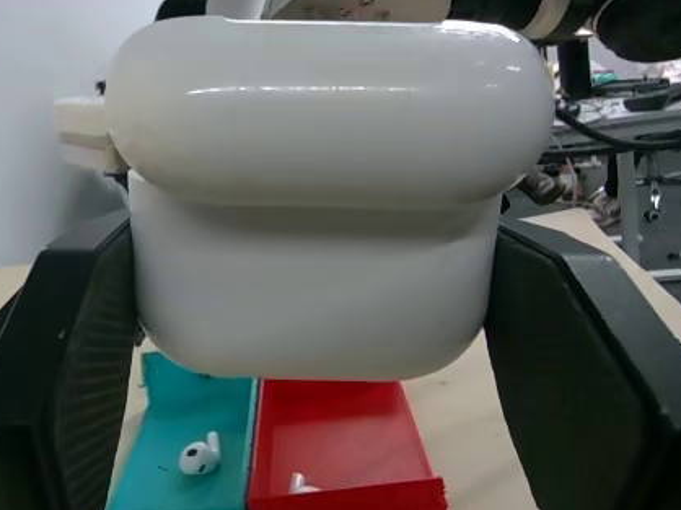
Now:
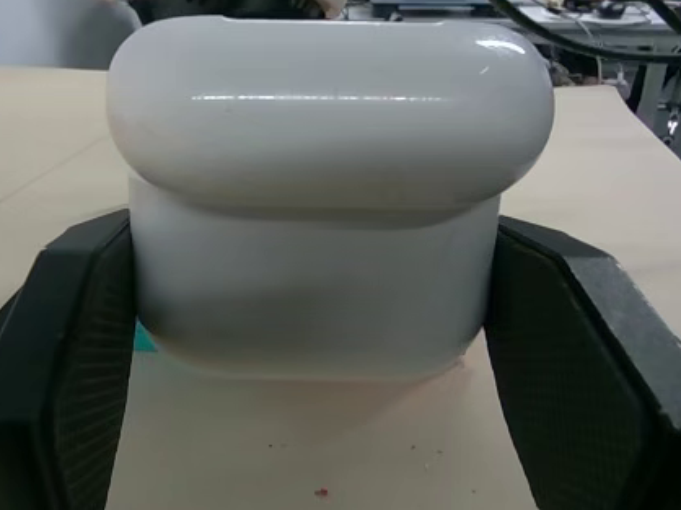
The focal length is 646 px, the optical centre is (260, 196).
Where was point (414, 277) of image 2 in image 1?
moved
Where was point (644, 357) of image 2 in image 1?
on the gripper
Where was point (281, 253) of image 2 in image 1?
moved
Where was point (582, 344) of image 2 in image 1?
on the gripper
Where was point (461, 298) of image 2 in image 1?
on the gripper
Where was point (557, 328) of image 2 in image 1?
on the gripper
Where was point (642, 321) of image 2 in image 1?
on the gripper
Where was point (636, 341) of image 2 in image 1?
on the gripper
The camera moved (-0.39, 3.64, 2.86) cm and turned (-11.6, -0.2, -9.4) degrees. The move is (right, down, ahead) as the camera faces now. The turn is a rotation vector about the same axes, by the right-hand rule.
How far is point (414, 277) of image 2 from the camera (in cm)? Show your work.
Same point in image 1: it moved, so can't triangulate
Depth ≈ 8.3 cm
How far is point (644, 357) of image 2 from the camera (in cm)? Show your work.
Same point in image 1: it moves with the camera, so can't triangulate
Depth ≈ 6.1 cm
